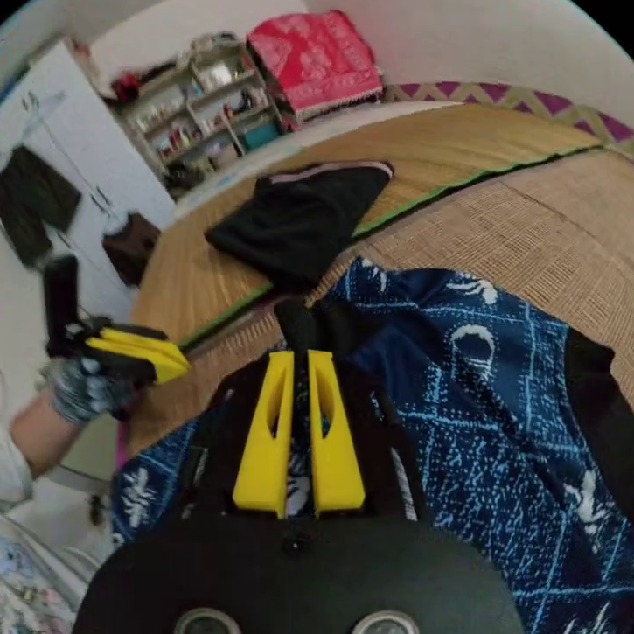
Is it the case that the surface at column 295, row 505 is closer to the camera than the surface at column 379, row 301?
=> Yes
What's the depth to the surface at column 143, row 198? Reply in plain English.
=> It's roughly 148.6 centimeters from the lens.
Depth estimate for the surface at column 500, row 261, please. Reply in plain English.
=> Close to 25.1 centimeters.
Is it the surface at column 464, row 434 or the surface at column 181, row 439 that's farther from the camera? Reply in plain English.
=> The surface at column 181, row 439.
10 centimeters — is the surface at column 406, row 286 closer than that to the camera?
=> No
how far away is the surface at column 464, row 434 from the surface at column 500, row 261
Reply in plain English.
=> About 21.5 centimeters.
